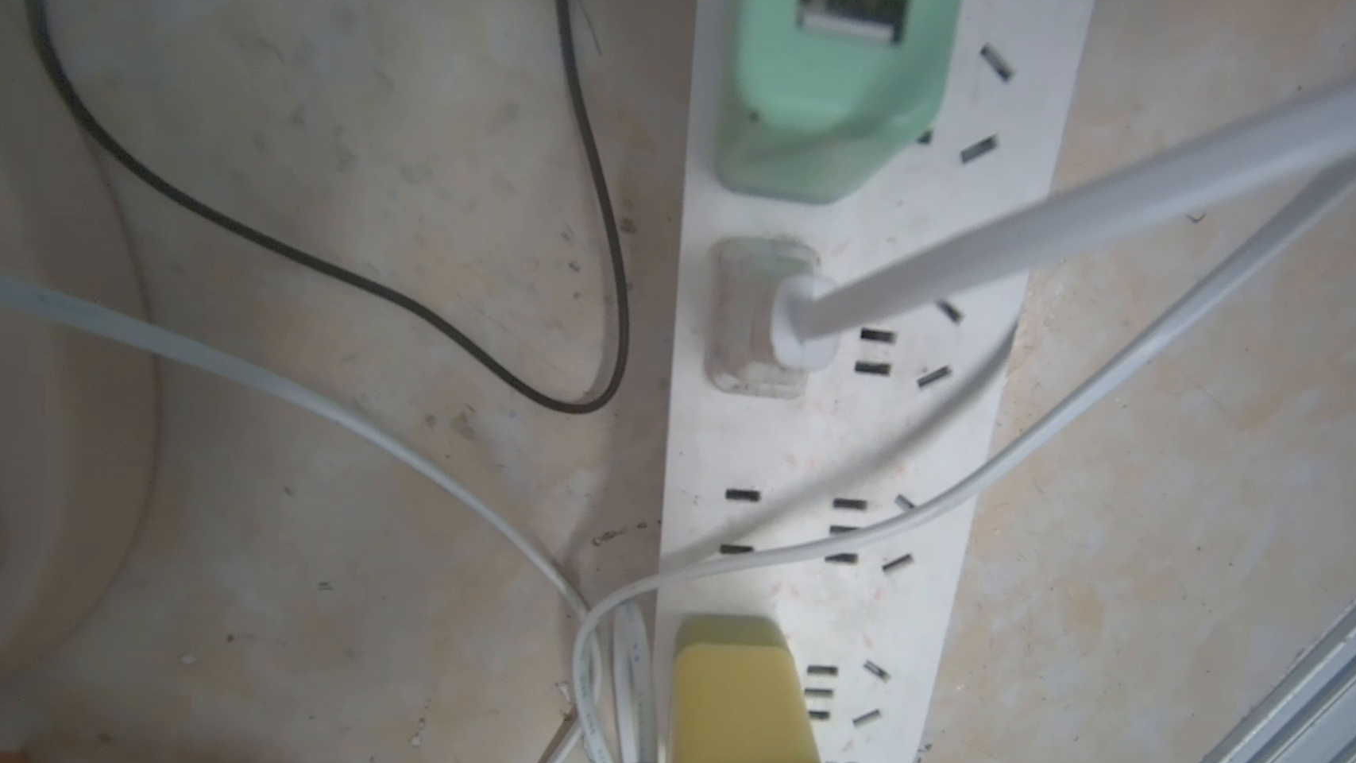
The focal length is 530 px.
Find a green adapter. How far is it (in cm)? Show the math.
Pixel: (846, 38)
Opposite edges: (730, 65), (943, 94)
Span in the image = √((943 - 730)² + (94 - 65)²) = 215 px
Actual span ≈ 2.5 cm
Distance from the camera = focal length × actual span / span in the image = 530 × 2.5 / 215 = 6.2 cm
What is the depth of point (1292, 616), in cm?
17.2
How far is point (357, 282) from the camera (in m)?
0.12
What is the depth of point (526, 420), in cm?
13.1
